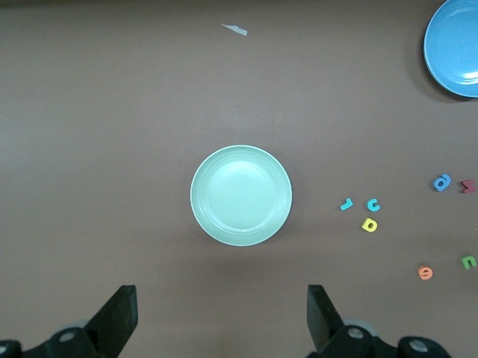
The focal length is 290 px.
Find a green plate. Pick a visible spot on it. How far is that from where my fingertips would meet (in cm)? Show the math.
Where the fingertips would meet: pixel (223, 291), depth ≈ 16.4 cm
Green plate: pixel (241, 195), depth ≈ 58.1 cm
Forward = object depth - fingertip depth = 58.1 - 16.4 = 41.7 cm
Right of the fingertips ≈ 1.1 cm
Down from the fingertips ≈ -3.5 cm
Straight-line distance = sqrt(forward^2 + right^2 + down^2) = sqrt(41.7^2 + 1.1^2 + (-3.5)^2) = 41.9 cm
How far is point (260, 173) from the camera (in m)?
0.576
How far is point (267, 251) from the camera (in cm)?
59.2
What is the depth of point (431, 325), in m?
0.591
